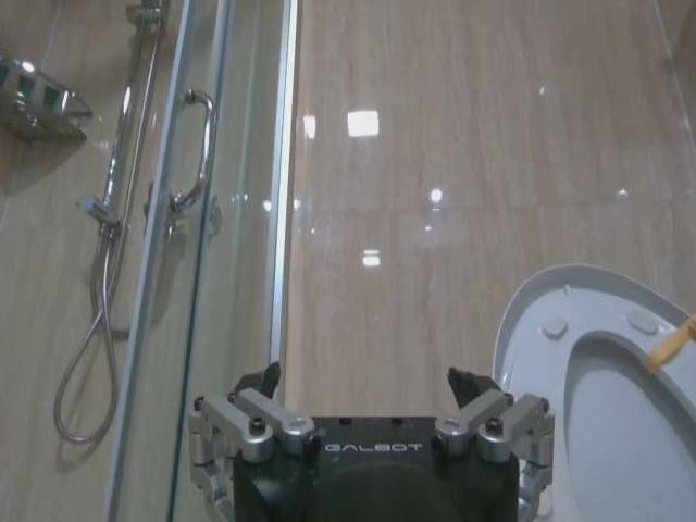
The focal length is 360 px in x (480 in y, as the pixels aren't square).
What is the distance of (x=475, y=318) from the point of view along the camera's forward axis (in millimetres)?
763

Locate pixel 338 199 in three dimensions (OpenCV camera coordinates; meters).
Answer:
(-0.028, -0.126, 0.875)

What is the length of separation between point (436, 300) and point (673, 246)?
0.535m

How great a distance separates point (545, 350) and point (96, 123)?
1059 millimetres

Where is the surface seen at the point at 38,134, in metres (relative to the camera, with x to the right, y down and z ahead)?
(-0.750, -0.242, 0.848)

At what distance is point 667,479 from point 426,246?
49.9 centimetres

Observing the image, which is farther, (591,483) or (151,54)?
(151,54)

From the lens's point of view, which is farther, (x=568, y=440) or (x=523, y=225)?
(x=523, y=225)

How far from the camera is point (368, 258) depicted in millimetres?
825

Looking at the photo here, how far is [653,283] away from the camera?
75.3 cm

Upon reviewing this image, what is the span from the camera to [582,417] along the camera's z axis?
54.7cm

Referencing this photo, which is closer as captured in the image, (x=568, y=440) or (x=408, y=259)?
(x=568, y=440)

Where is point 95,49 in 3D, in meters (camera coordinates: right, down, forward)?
(-0.672, -0.433, 0.927)

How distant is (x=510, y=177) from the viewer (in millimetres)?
859

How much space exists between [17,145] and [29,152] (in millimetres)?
25

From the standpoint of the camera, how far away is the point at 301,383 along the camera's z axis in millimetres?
753

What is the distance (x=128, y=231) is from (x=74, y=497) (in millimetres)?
416

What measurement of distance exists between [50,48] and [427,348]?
1.135 meters

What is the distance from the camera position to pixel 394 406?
2.383 ft

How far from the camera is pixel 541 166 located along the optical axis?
33.84 inches

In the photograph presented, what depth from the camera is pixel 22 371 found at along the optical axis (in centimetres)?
74.7
